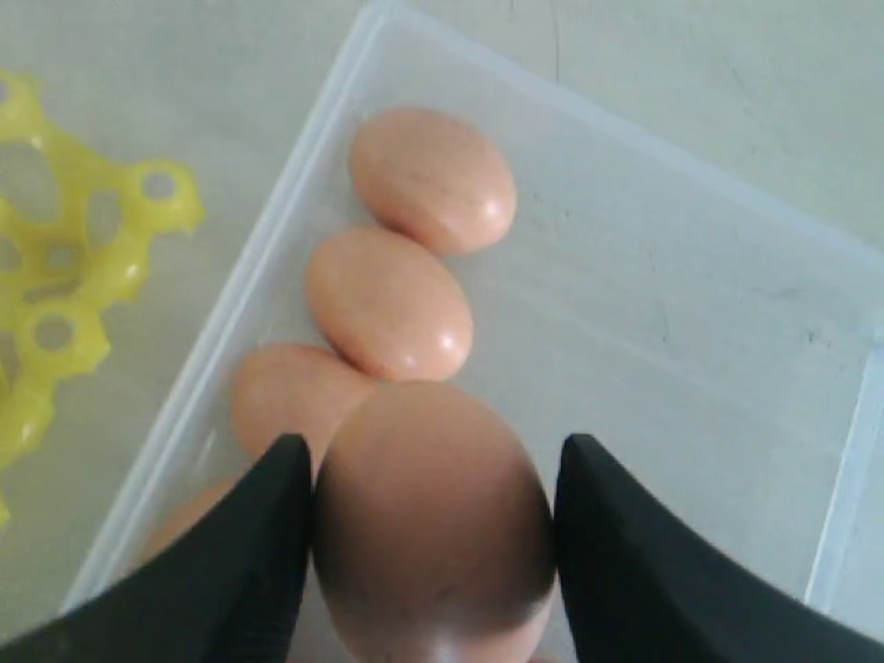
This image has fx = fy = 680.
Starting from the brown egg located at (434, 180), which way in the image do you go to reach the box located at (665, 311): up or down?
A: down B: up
A: down
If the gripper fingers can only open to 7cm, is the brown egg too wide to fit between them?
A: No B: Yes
A: No
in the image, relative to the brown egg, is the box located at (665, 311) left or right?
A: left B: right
B: right
